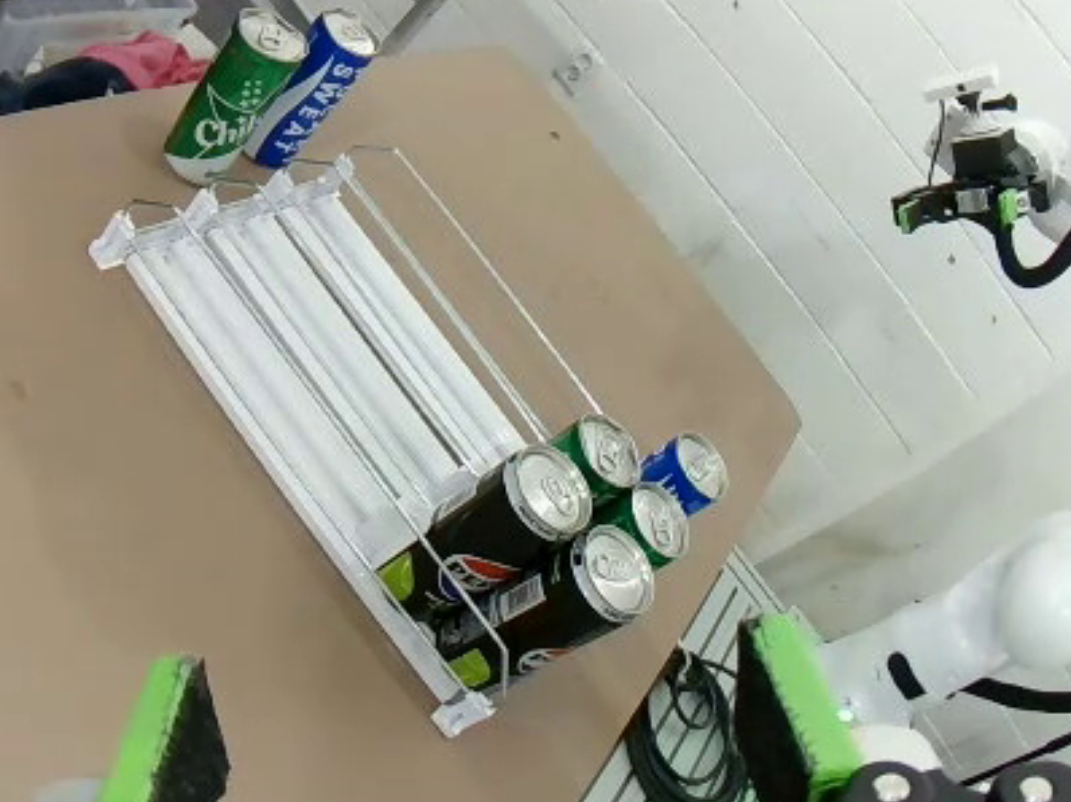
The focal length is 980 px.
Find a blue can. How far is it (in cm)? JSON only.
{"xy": [687, 466], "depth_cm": 63.4}
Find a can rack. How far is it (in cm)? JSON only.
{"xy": [335, 372], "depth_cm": 66.1}
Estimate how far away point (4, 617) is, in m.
0.426
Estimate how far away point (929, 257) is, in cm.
188.8
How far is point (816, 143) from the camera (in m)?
1.933
